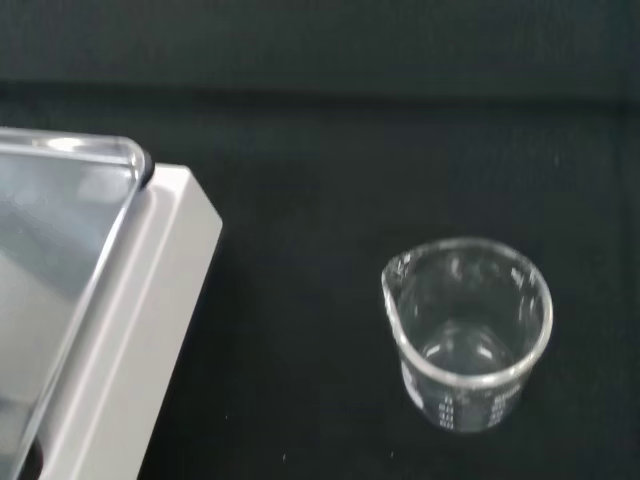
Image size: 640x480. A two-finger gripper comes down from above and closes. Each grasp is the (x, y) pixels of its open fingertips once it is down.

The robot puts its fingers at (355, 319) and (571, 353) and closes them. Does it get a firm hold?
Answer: Yes

